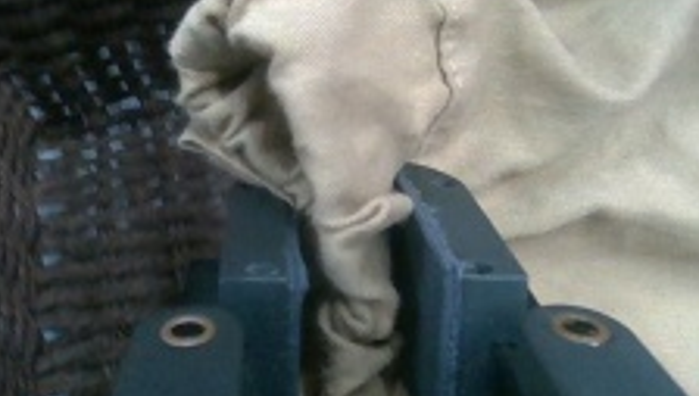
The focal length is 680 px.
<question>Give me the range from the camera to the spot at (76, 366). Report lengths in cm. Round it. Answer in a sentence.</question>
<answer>It's 23 centimeters away.</answer>
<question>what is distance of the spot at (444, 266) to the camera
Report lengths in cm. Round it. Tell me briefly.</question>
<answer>Somewhere near 8 centimeters.</answer>
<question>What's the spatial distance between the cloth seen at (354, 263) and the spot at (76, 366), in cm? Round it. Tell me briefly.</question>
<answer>Just about 18 centimeters.</answer>
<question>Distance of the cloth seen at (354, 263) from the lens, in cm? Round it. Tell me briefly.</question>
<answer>About 9 centimeters.</answer>
